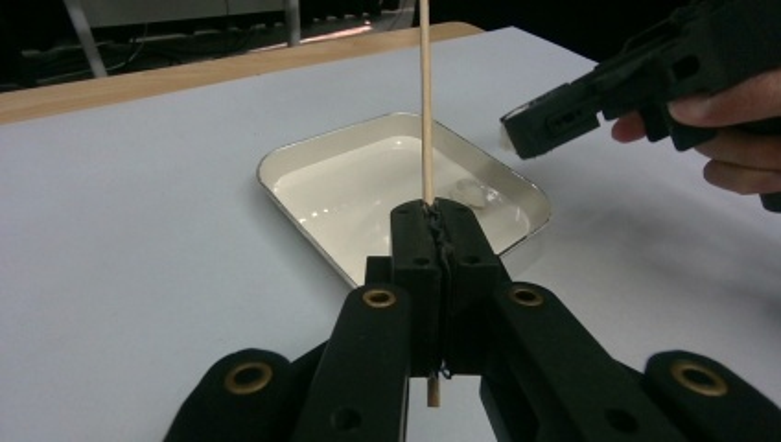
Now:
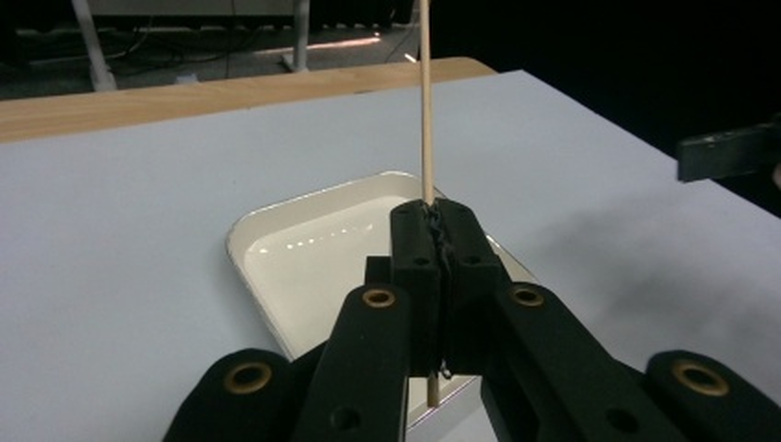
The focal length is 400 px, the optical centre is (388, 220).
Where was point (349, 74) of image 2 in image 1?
[347, 43]
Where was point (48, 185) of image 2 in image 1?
[93, 145]
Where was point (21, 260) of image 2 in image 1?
[82, 203]
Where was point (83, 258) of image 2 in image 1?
[134, 199]
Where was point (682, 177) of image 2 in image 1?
moved
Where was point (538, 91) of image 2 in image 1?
[530, 43]
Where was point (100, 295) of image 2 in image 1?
[154, 225]
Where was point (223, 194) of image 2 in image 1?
[248, 143]
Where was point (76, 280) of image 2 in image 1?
[131, 215]
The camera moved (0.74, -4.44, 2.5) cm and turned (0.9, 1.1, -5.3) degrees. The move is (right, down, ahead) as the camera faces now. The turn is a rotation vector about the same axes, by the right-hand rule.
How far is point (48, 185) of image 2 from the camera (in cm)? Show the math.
Match in image 1: (93, 145)
Lens distortion: small
Corrected for the turn = (93, 145) rotated by (-0.9, -1.1, 5.3) degrees = (90, 123)
Parallax in y = 123 − 185 = -62 px
Pixels from centre = 123 − 220 = -97 px
Depth = (focal length × move down − pixels from centre × move ahead) / parallax = (400 × (-4.44) − (-97) × 2.5) / (-62) = (-1776 − (-242.5)) / (-62) = -1533.5 / (-62) = 24.7 cm
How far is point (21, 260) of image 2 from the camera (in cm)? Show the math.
Match in image 1: (82, 203)
Lens distortion: small
Corrected for the turn = (82, 203) rotated by (-0.9, -1.1, 5.3) degrees = (73, 180)
Parallax in y = 180 − 260 = -80 px
Pixels from centre = 180 − 220 = -40 px
Depth = (focal length × move down − pixels from centre × move ahead) / parallax = (400 × (-4.44) − (-40) × 2.5) / (-80) = (-1776 − (-100)) / (-80) = -1676 / (-80) = 20.9 cm
